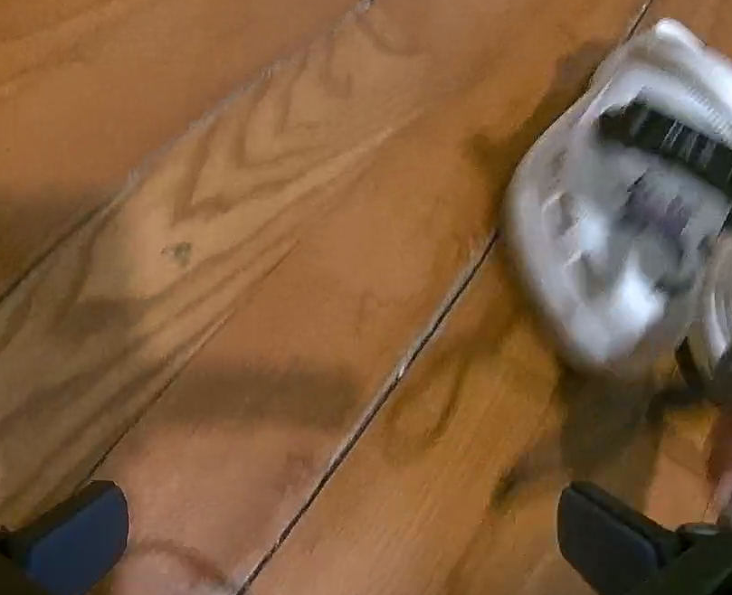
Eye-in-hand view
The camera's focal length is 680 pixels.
Question: Not the pixel distance, the real one: how far is the surface at column 635, row 494 from the surface at column 112, row 78, in centimetres? Digits only.
Answer: 34.3

Question: Along the viewing direction, how far away is the surface at column 112, row 78, in centimetres? Digits only.
Answer: 28.5

Question: Is the distance from the camera to the surface at column 27, row 464 greater than the distance to the surface at column 152, row 347?
Answer: no

Question: Tell me which of the surface at column 282, row 367 and the surface at column 413, row 186 sits nearer to the lens.
Answer: surface at column 282, row 367

Question: Work out how far the surface at column 635, row 494 is from the camera's viewpoint. In centimetres, please. Digits only.
Answer: 34.1

Question: What's the 3D distance the surface at column 282, row 367 to the surface at column 152, row 347, in centimetres? Digits only.
Answer: 5.5

Question: Where along the depth axis is the surface at column 232, row 83, counting from the camera, in centimetres? Digits only.
Answer: 31.3

